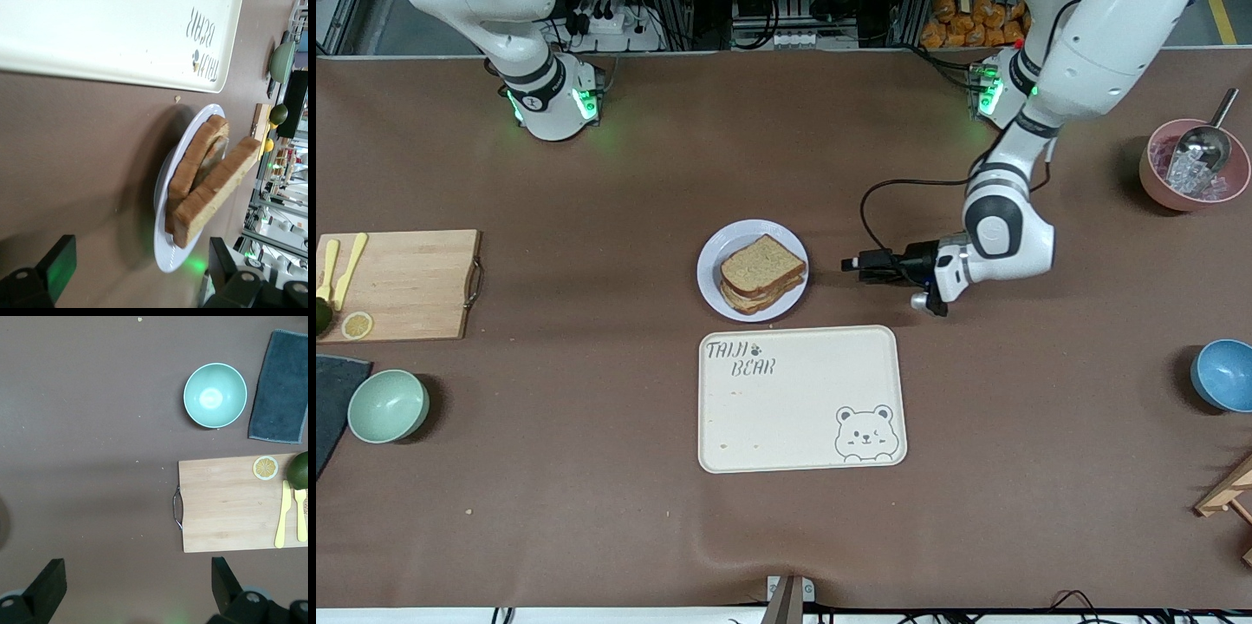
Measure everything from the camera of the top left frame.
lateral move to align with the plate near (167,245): right: 0.019 m
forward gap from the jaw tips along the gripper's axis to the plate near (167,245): 0.121 m
